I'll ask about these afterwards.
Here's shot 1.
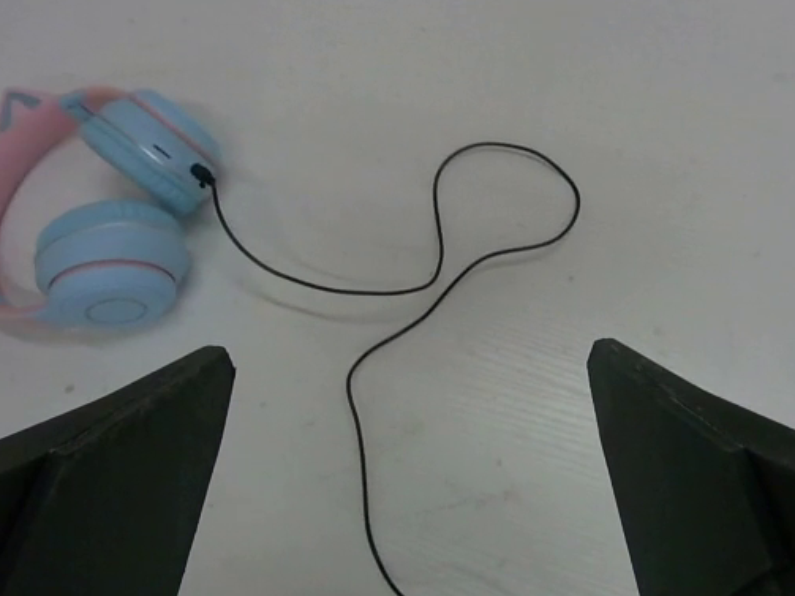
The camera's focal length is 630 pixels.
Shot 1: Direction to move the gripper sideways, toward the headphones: left.
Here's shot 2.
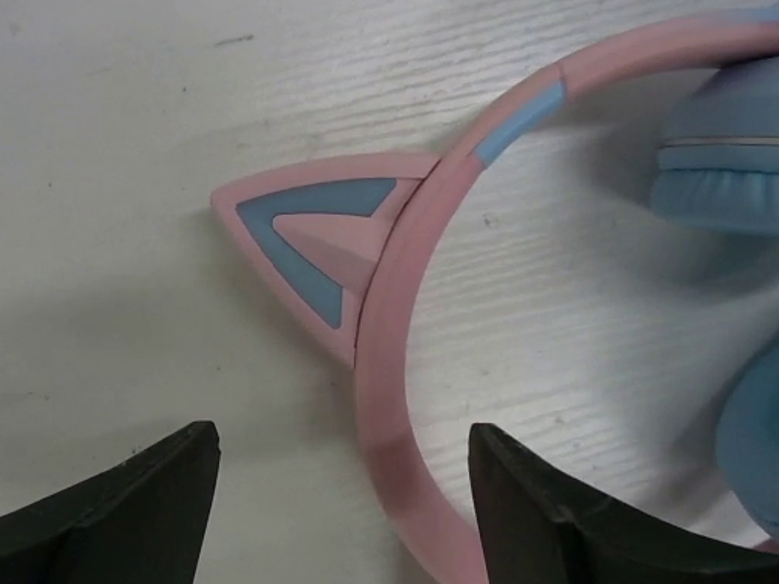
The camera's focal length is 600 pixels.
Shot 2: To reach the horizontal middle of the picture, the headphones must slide left.
